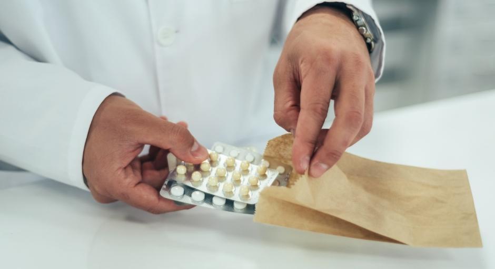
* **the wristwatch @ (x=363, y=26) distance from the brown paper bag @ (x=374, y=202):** 17.8 cm
